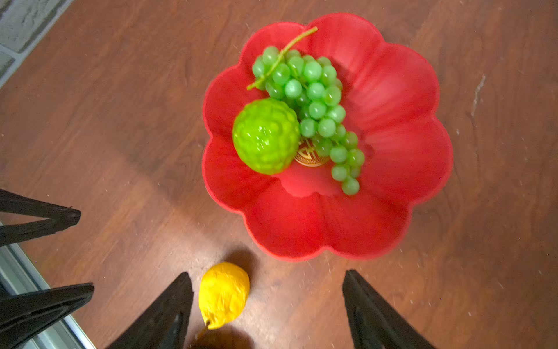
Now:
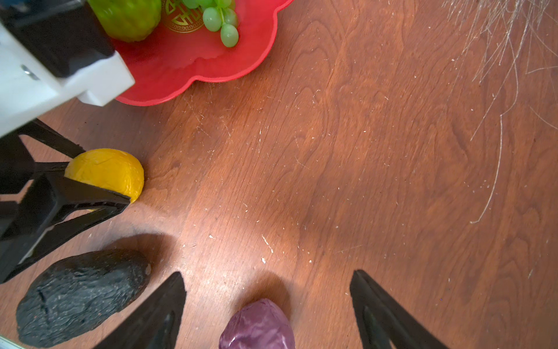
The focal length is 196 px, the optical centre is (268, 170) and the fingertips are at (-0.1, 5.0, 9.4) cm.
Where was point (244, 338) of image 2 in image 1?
out of view
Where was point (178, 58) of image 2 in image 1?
[297, 186]
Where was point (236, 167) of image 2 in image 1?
[330, 304]
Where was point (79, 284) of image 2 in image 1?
out of view
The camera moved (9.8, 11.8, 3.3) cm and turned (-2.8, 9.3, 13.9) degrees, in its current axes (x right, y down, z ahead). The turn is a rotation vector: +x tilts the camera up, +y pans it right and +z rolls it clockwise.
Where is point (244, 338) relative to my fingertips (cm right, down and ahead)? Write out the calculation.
Same point in image 1: out of view, so can't triangulate
Depth ≈ 14.6 cm
Right of the camera ≈ -1.8 cm
Down from the camera ≈ 11.8 cm
Offset = (right, down, depth) − fingertips = (-1.8, 11.8, 14.6) − (-0.1, 5.0, 9.4) = (-1.7, 6.8, 5.2) cm
Between the fingers? no
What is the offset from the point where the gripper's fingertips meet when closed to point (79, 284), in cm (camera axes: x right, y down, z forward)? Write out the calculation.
Same point in image 1: out of view, so can't triangulate
Depth ≈ 14.6 cm
Right of the camera ≈ -14.1 cm
Down from the camera ≈ 8.0 cm
Offset = (right, down, depth) − fingertips = (-14.1, 8.0, 14.6) − (-0.1, 5.0, 9.4) = (-14.0, 3.0, 5.2) cm
Between the fingers? no
